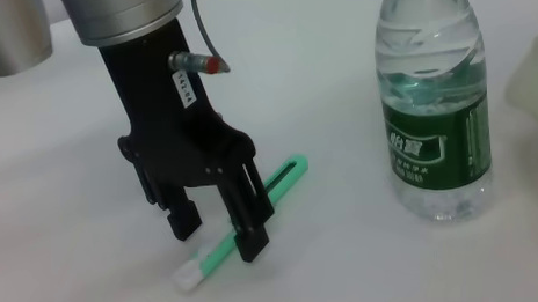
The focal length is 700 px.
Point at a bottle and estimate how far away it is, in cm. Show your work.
Position in the image: (429, 51)
Edges: (378, 75), (484, 64)
Size in the image = sqrt((484 - 378)^2 + (75 - 64)^2) = 107 px
Actual size: about 5.6 cm
Depth = focal length * actual size / size in the image = 700 * 5.6 / 107 = 36.6 cm
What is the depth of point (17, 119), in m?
0.625
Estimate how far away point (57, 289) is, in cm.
43.6
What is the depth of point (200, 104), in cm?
37.4
